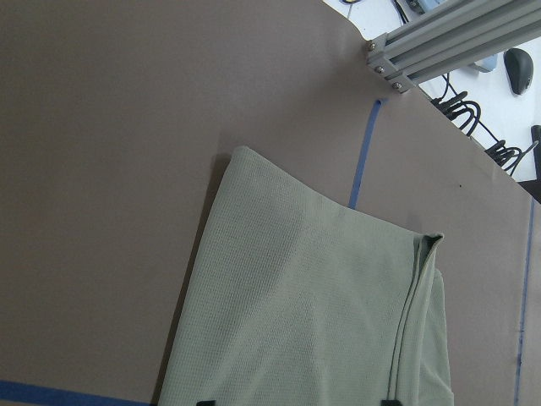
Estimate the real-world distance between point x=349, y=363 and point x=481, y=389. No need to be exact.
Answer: 25 centimetres
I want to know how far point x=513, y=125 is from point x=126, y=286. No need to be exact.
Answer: 88 centimetres
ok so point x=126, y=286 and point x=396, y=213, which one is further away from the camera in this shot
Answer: point x=396, y=213
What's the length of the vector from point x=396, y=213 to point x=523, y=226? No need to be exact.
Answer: 32 centimetres
